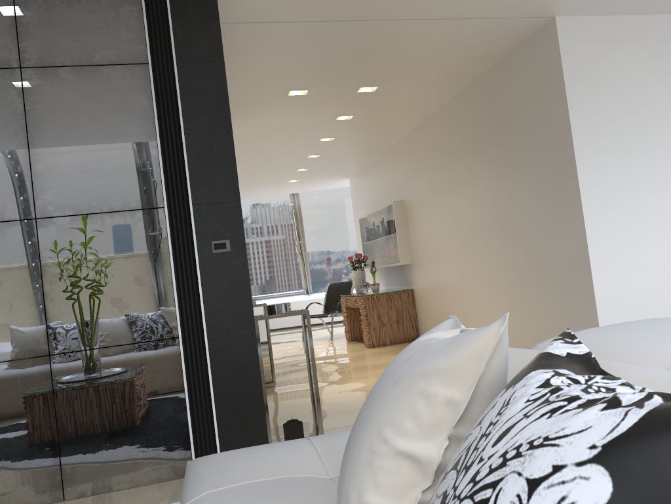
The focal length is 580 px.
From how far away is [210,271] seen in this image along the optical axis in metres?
3.50

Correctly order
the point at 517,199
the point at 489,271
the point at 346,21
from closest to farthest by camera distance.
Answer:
the point at 346,21 → the point at 517,199 → the point at 489,271

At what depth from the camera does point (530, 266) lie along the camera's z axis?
5383 mm

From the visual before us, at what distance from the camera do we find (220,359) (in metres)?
3.48

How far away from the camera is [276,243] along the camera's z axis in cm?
1357

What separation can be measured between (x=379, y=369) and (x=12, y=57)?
4509mm

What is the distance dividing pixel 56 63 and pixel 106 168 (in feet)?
2.21

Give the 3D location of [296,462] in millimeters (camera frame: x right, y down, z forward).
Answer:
(-125, 675, 1867)

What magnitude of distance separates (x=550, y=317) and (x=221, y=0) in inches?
147

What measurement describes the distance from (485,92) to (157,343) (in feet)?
13.5

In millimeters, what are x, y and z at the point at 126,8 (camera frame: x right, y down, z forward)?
(-1257, -1466, 3500)

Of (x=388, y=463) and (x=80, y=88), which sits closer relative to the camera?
(x=388, y=463)

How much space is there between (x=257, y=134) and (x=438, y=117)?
2199 mm

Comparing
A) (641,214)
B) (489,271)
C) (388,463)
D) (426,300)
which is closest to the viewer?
(388,463)

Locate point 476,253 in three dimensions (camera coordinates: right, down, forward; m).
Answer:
(1.55, 0.02, 6.41)

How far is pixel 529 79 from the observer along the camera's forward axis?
5080 millimetres

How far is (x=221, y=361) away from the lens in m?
3.48

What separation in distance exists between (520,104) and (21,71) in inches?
157

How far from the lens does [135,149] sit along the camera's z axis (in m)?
3.45

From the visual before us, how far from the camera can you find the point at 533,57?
16.4ft

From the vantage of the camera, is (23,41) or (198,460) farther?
(23,41)

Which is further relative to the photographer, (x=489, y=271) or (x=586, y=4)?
(x=489, y=271)

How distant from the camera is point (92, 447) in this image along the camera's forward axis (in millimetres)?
3289
